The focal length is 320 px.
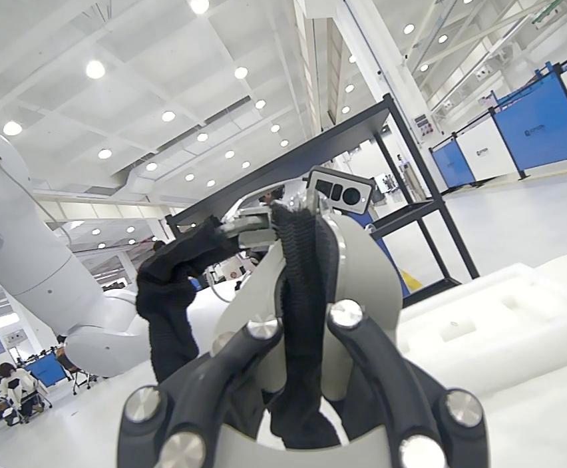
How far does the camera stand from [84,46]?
14.220 feet

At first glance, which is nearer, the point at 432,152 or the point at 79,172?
the point at 432,152

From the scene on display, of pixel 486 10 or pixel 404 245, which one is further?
pixel 486 10

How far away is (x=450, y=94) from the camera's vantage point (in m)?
5.417

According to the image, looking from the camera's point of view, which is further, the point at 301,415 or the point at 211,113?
the point at 211,113

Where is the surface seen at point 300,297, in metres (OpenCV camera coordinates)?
(0.005, 0.022, 0.110)

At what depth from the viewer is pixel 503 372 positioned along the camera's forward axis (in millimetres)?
308

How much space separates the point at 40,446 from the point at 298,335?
12.968 feet

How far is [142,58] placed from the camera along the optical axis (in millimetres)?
4931

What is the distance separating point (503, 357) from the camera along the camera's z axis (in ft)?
1.007

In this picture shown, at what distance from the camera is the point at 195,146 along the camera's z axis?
22.833 feet

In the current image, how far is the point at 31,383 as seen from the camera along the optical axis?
4.202 meters

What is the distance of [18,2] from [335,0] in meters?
3.806

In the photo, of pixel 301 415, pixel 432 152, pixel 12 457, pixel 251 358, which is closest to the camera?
pixel 251 358

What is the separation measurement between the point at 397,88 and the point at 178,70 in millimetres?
3610

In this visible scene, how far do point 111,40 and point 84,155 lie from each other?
2.557 meters

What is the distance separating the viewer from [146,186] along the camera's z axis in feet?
23.327

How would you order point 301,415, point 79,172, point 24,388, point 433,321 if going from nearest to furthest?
1. point 301,415
2. point 433,321
3. point 24,388
4. point 79,172

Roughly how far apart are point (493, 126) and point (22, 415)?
681.5 centimetres

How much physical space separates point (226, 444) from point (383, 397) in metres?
0.034

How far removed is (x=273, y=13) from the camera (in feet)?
16.740

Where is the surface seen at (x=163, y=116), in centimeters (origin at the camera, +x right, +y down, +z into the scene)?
(-230.4, -221.2, 626.3)

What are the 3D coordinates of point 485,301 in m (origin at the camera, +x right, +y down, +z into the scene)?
(0.287, 0.097, 0.424)
